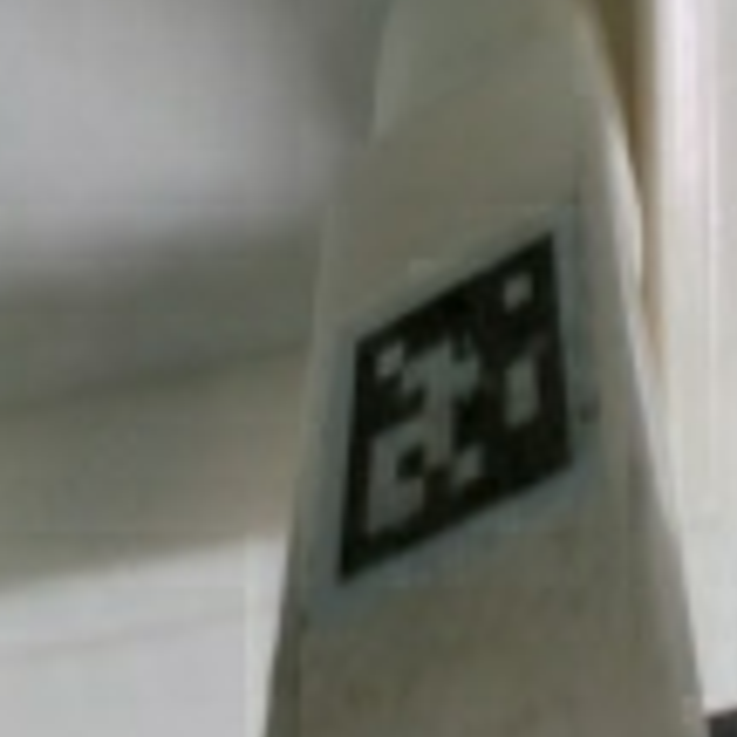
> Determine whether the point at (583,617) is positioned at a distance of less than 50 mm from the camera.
No.
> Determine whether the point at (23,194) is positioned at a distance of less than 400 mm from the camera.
Yes.
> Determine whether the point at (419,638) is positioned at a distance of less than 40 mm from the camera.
No.
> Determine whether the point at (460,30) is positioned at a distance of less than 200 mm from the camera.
Yes.
